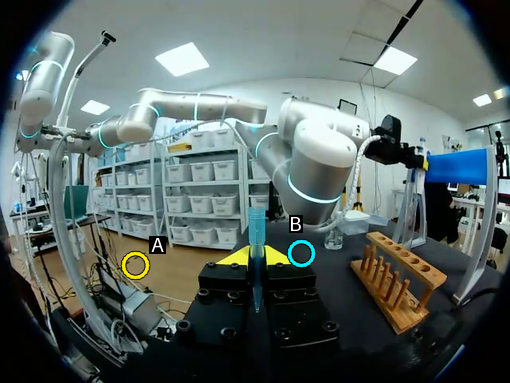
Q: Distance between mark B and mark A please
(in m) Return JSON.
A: {"answer_m": 2.05}
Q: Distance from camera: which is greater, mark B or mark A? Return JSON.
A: {"answer": "mark A"}
